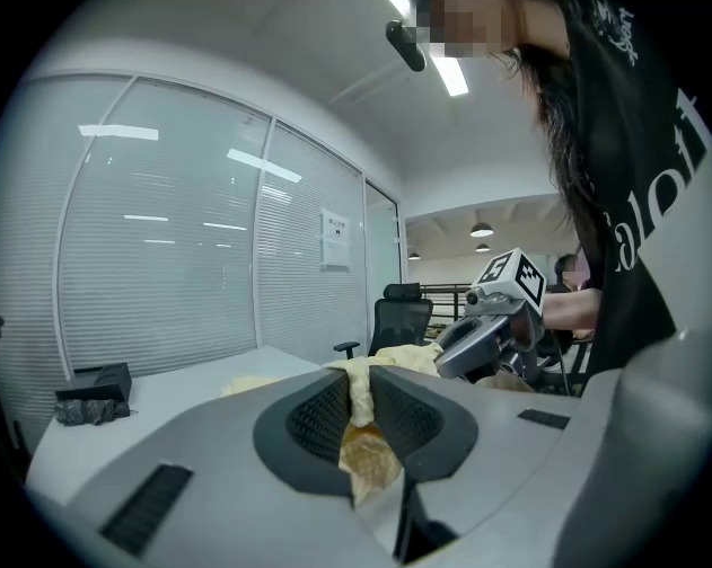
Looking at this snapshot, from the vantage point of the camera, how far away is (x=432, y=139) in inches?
82.84

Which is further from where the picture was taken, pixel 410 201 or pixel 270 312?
pixel 410 201

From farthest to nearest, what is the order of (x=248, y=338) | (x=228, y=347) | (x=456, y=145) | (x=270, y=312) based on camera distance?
(x=456, y=145) → (x=270, y=312) → (x=248, y=338) → (x=228, y=347)

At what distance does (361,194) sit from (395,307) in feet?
4.03

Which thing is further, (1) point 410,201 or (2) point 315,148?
(1) point 410,201

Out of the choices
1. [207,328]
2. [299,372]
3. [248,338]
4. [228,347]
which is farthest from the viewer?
[248,338]

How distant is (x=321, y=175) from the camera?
1.28m

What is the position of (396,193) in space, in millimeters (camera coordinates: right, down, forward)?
(599, -1345, 2311)

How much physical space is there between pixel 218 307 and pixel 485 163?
10.389 feet

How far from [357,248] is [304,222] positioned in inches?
23.91

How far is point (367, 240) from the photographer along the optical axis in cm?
173.1

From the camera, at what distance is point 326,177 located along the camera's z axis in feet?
4.37

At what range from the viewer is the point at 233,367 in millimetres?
587

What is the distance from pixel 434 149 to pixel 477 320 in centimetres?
308.4

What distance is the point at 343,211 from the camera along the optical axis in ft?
4.87

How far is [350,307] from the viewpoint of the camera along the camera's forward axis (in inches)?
59.59

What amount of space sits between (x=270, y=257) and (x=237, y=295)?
0.30 metres

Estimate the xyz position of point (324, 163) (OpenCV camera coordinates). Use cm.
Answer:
(-27.9, -106.3, 131.2)

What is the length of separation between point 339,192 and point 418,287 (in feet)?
3.61

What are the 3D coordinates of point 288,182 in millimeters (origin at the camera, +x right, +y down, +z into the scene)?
(-477, -721, 1052)

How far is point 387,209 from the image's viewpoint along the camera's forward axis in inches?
88.03

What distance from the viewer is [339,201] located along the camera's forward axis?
1.44 meters

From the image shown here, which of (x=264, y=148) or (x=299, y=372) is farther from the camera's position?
(x=264, y=148)
